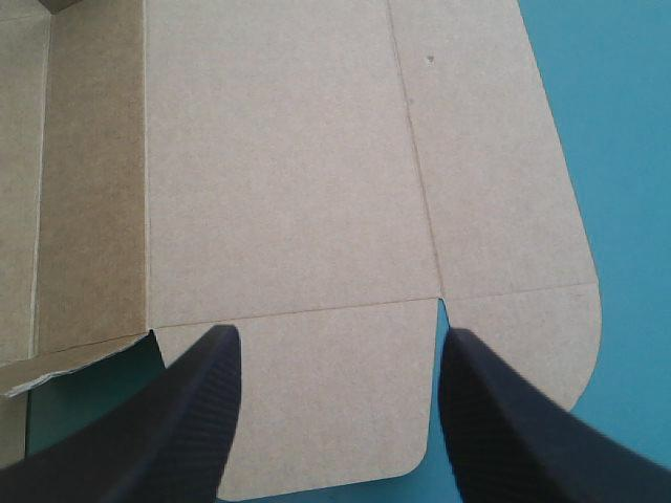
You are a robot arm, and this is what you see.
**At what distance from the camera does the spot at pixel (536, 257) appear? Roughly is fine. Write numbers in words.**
thirty-four centimetres

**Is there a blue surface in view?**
Yes, a blue surface is visible under the cardboard.

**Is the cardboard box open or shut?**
Open

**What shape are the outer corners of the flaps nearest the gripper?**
Rounded

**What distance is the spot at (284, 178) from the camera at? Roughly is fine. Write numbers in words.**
thirty-six centimetres

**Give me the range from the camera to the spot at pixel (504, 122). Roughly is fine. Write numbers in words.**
thirty-seven centimetres

